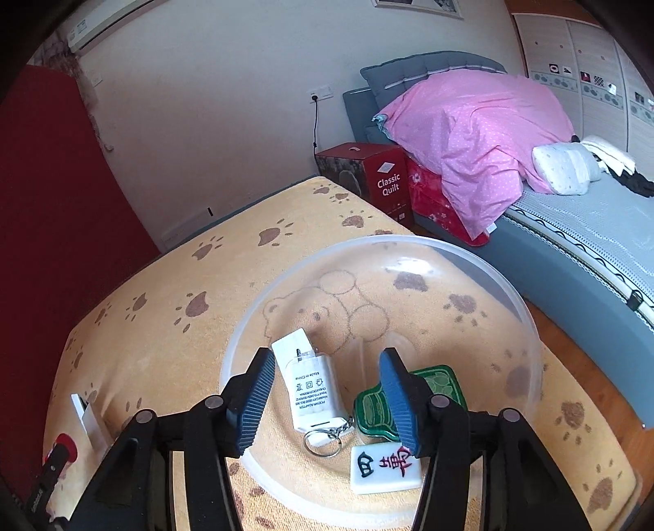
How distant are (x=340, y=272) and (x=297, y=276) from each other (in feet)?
0.164

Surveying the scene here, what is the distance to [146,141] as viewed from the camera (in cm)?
101.2

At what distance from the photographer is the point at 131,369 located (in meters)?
0.239

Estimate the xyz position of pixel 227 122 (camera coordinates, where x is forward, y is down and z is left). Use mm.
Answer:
(1180, -990, 605)

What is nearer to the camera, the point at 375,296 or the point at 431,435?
the point at 431,435

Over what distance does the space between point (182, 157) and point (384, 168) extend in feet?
3.886

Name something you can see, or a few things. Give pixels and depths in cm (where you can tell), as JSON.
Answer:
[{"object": "white USB charger", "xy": [312, 387], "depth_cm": 15.8}, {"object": "clear plastic bowl", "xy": [527, 322]}]

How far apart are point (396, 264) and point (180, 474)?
11.07 inches

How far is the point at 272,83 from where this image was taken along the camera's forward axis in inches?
44.54

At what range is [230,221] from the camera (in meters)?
0.435

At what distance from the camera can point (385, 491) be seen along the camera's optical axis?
0.334 feet

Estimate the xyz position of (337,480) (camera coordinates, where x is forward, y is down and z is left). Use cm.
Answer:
(12.5, 12.2, -0.6)

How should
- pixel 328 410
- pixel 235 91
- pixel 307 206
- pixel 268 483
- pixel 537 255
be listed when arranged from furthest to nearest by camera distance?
1. pixel 235 91
2. pixel 537 255
3. pixel 307 206
4. pixel 328 410
5. pixel 268 483

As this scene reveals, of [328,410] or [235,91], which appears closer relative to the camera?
[328,410]

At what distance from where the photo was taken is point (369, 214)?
32.6cm

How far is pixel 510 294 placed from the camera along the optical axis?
148 mm

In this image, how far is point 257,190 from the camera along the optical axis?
58.77 inches

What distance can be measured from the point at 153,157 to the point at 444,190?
1.629 m
